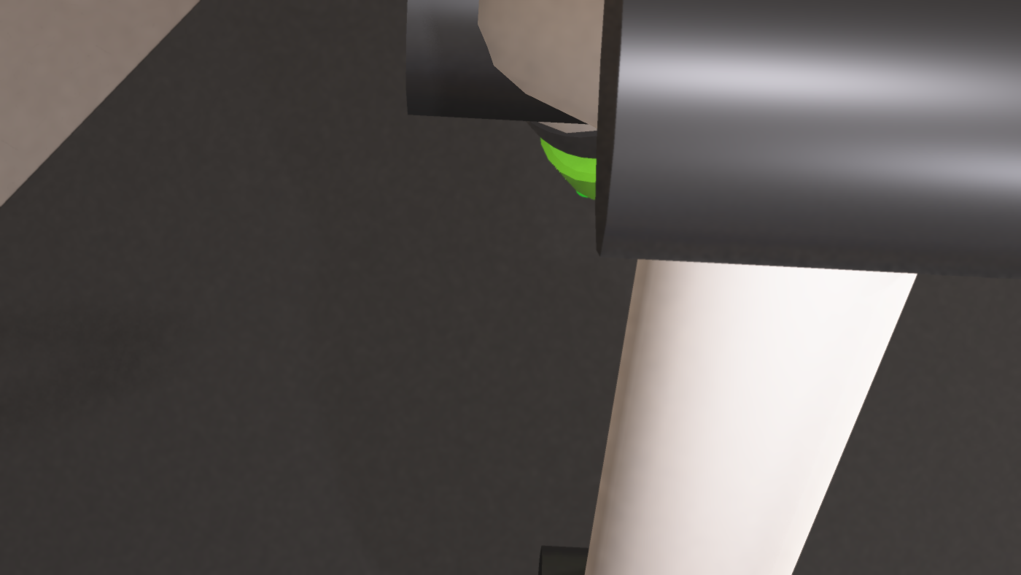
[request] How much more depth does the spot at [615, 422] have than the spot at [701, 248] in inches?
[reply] Estimated 6.6 inches.
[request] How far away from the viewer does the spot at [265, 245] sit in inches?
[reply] Its depth is about 44.1 inches.
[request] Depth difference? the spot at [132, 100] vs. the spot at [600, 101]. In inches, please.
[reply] My estimate is 27.9 inches.
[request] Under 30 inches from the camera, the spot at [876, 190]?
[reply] yes
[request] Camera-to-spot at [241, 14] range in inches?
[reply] The depth is 47.9 inches.
